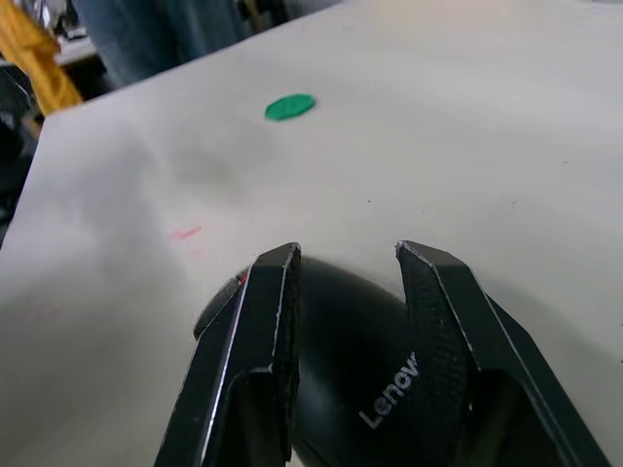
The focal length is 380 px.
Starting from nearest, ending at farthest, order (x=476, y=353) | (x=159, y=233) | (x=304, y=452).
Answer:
(x=476, y=353) < (x=304, y=452) < (x=159, y=233)

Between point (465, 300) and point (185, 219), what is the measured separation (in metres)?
0.23

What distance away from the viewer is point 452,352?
64mm

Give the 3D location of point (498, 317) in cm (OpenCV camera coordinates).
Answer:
(3.3, 1.5, 6.6)

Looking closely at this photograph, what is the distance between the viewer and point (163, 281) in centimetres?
22.2

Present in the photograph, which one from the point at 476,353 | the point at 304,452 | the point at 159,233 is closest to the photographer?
the point at 476,353

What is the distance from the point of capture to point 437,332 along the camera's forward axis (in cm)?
7.1

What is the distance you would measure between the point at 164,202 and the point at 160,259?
7.1cm

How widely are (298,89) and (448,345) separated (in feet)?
1.23

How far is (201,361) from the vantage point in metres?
0.06

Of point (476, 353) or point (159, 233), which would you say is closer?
point (476, 353)

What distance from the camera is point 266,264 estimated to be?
0.08m

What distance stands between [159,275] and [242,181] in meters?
0.10

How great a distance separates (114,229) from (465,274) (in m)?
0.27

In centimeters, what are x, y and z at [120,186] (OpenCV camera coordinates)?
(-17.0, -4.0, 33.5)

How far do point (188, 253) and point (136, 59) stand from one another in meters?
0.76

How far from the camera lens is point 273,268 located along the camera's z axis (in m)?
0.08

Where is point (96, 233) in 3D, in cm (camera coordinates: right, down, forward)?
(-16.1, 0.2, 28.4)

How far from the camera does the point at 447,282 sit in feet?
0.23

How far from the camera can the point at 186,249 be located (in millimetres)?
240

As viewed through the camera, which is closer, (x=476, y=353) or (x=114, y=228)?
(x=476, y=353)

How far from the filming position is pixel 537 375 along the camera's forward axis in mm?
59
